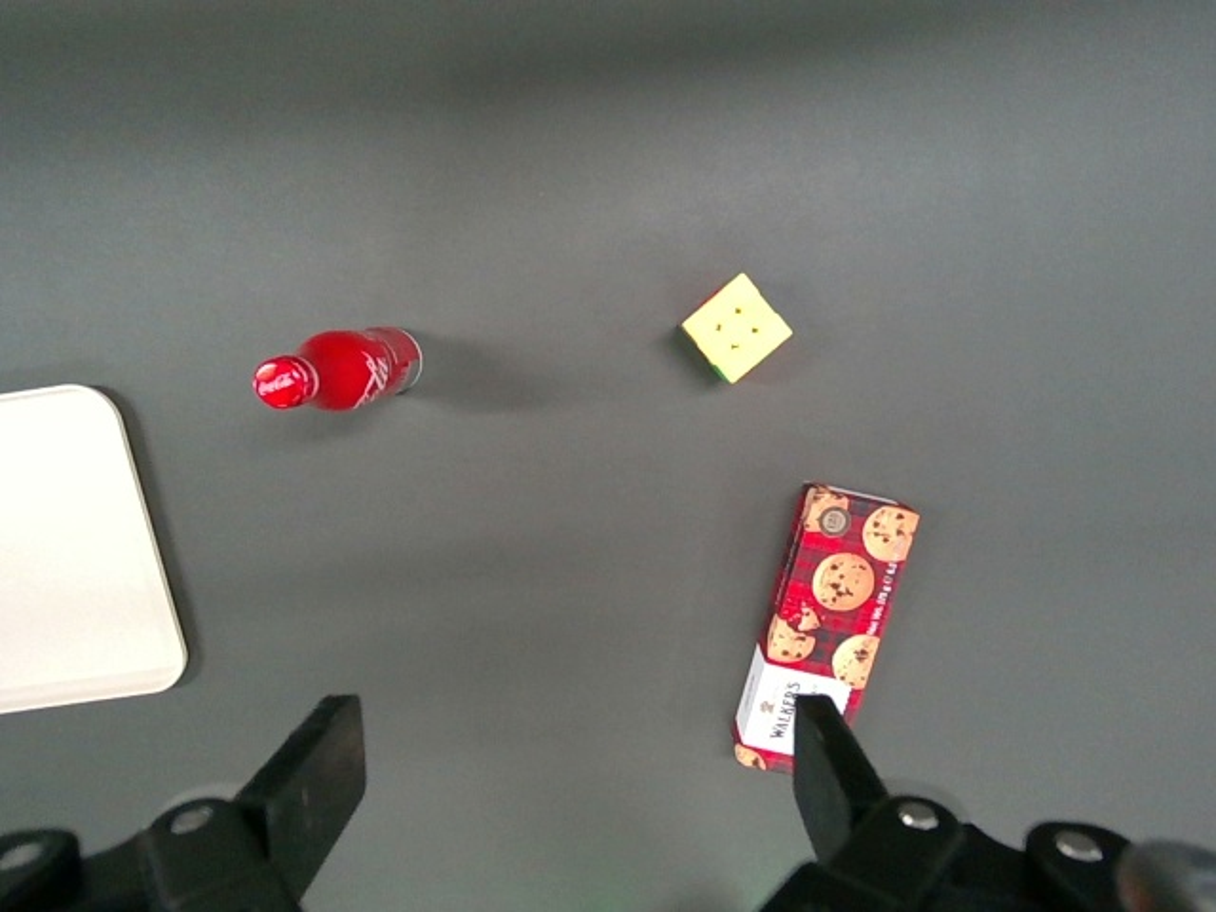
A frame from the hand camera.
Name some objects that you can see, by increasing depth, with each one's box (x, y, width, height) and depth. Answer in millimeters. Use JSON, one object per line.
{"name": "red bottle", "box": [253, 327, 169, 83], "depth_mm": 429}
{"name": "yellow cube", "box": [682, 274, 110, 110], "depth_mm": 517}
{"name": "red cookie box", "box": [733, 483, 187, 288], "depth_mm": 570}
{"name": "white tray", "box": [0, 386, 186, 326], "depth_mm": 615}

